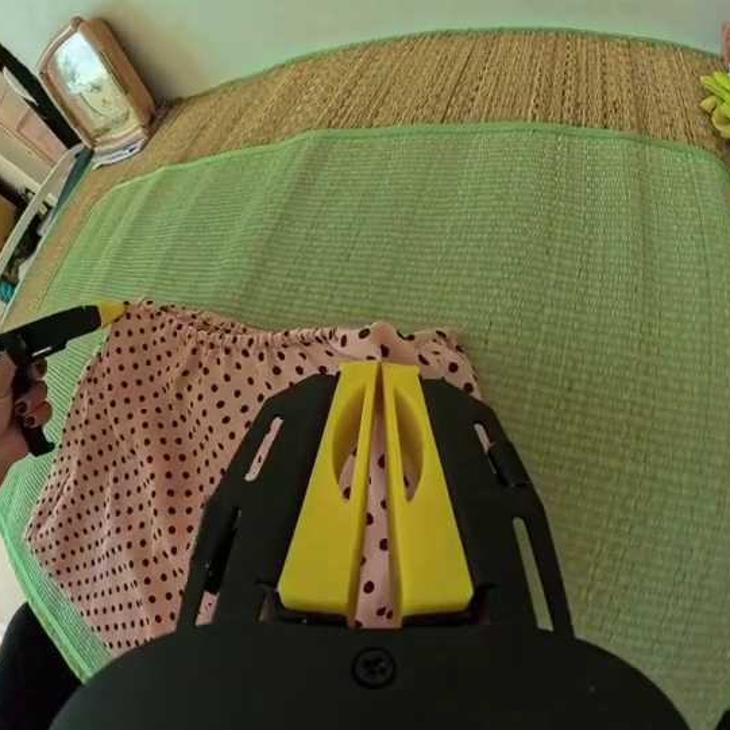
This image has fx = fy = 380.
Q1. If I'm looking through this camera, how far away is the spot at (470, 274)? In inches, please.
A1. about 11.1 in

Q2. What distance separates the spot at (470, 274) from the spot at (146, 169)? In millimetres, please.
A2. about 718 mm

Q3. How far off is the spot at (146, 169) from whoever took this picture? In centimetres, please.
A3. about 64.4 cm

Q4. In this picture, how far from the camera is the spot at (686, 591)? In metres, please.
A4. about 0.147 m

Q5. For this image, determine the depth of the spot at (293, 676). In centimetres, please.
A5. about 4.2 cm

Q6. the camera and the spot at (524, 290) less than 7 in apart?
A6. no

